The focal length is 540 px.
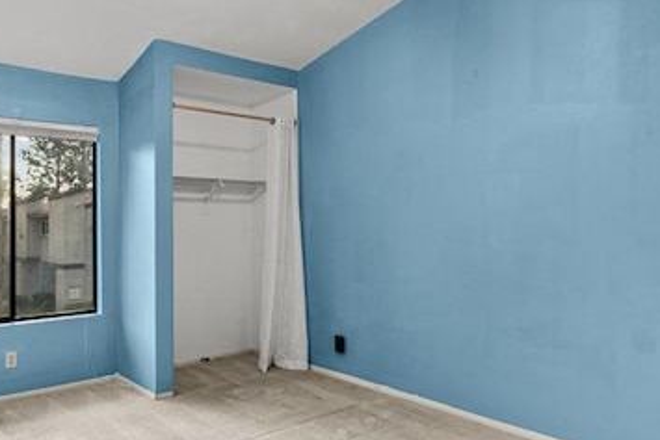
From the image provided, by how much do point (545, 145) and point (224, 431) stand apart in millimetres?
2497

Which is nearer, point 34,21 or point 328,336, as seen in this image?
point 34,21

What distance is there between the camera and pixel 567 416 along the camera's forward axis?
9.66 feet

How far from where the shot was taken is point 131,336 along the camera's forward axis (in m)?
4.10

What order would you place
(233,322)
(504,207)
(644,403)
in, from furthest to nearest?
1. (233,322)
2. (504,207)
3. (644,403)

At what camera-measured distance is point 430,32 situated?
3.63 meters

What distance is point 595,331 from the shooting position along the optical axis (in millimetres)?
2844

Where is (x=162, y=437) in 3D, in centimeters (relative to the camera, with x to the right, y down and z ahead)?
(-97, 126, 314)

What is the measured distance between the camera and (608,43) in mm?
2791

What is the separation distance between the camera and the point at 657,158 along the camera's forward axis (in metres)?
2.62

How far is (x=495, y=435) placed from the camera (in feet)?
10.3

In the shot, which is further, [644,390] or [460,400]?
[460,400]

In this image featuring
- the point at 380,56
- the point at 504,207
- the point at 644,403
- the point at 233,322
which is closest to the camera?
the point at 644,403

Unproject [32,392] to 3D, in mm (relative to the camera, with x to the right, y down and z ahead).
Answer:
(-2142, 1246, 3908)

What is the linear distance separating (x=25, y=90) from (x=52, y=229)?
1044mm

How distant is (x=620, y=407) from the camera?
275 centimetres

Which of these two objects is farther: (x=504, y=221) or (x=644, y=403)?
(x=504, y=221)

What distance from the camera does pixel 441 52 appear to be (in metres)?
3.56

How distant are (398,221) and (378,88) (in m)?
1.00

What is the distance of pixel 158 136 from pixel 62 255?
1290 millimetres

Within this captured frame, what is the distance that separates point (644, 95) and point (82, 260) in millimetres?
3960

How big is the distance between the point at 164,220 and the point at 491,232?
2205 mm

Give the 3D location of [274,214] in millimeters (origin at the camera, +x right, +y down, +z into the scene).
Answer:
(-468, -47, 4550)
